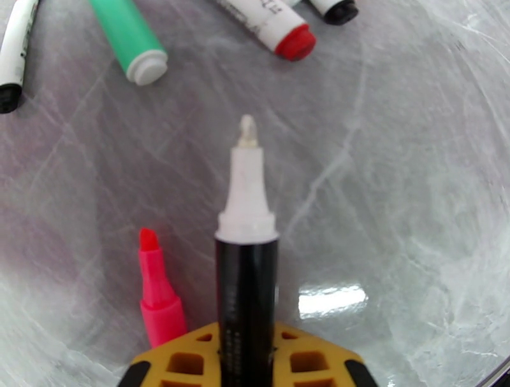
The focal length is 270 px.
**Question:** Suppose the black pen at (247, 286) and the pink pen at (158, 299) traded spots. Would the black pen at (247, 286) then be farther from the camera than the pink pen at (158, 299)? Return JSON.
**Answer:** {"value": "yes"}

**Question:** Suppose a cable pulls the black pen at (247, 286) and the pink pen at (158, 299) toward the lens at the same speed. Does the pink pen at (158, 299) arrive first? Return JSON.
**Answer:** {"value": "no"}

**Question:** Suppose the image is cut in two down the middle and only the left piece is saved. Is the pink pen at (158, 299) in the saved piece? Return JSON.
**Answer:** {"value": "yes"}

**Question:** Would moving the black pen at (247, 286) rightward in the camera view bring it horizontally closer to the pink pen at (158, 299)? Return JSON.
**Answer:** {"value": "no"}

